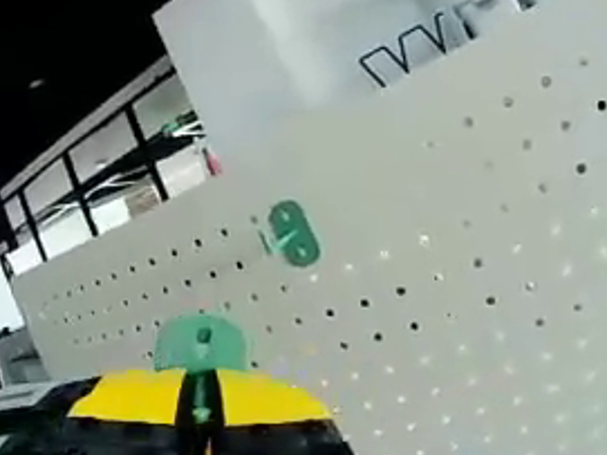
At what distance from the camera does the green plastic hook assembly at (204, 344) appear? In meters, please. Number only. 0.13
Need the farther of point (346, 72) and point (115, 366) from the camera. point (346, 72)
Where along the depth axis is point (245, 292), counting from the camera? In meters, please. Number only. 0.34
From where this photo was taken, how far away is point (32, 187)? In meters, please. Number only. 4.63
